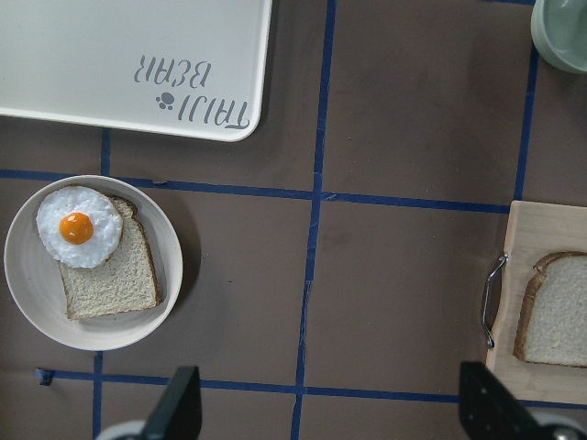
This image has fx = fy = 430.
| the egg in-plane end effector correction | 9.6 inches left, 1.0 inches up |
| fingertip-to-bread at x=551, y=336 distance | 17.5 inches |
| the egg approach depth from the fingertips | 11.8 inches |
